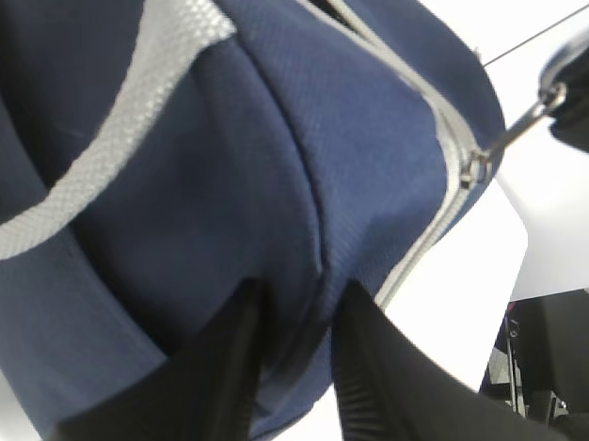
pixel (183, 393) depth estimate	68 mm
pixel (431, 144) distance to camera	118 mm
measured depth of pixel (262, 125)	97 mm
